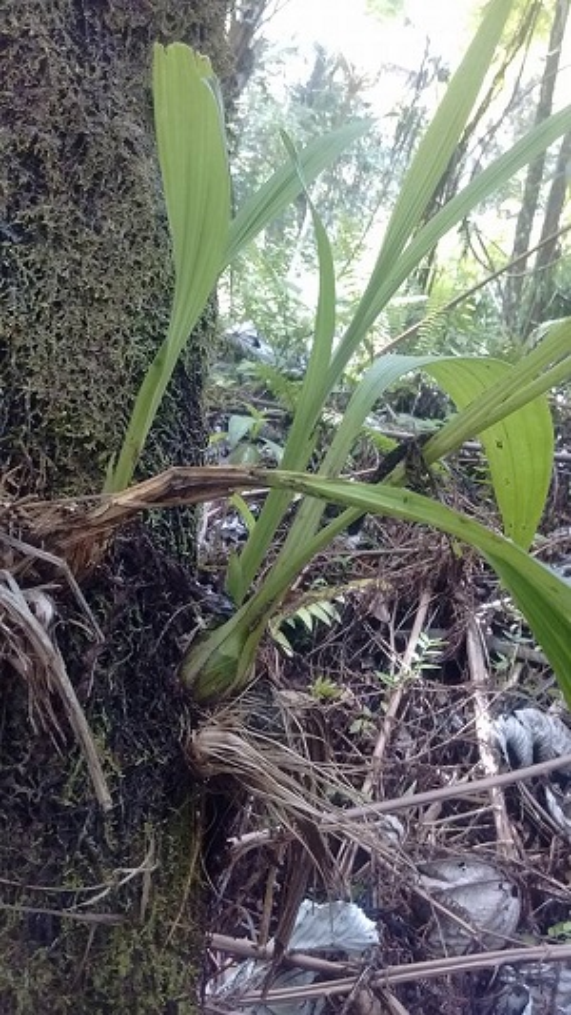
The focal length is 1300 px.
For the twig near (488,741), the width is 1.5 cm.
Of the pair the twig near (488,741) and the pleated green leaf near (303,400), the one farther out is the twig.
